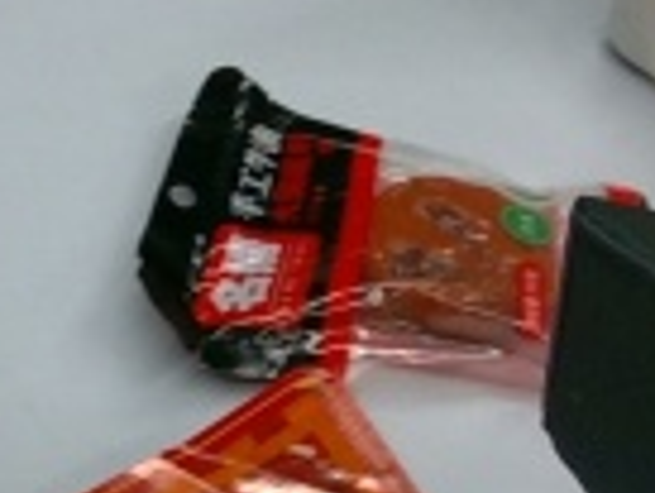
Prompt: Is the surface at (298, 50) nearer to the point the photo was taken from than the small red-and-black sachet at (351, 256)?
Response: no

Prompt: Please report the distance between the lens and the surface at (552, 141). [cm] Tell me briefly.
Response: Around 39.0 centimeters.

Prompt: Is the distance from the camera to the surface at (561, 490) smaller than the distance from the camera to the surface at (164, 93)?
Response: yes

Prompt: Compare the depth of the surface at (160, 461) and the surface at (78, 93); which is closer to the camera? Answer in a sentence.
Response: The surface at (160, 461) is closer.

Prompt: The surface at (121, 471) is how far from the camera, in cm? Tell me briefly.
Response: Somewhere near 26.9 centimeters.

Prompt: How far is the small red-and-black sachet at (351, 256) from the surface at (164, 93), in cm? Tell me briefly.
Response: About 11.1 centimeters, straight-line.

Prompt: distance the surface at (160, 461) and the surface at (78, 93)
[cm] Tell me briefly.
Response: 16.1 centimeters or so.

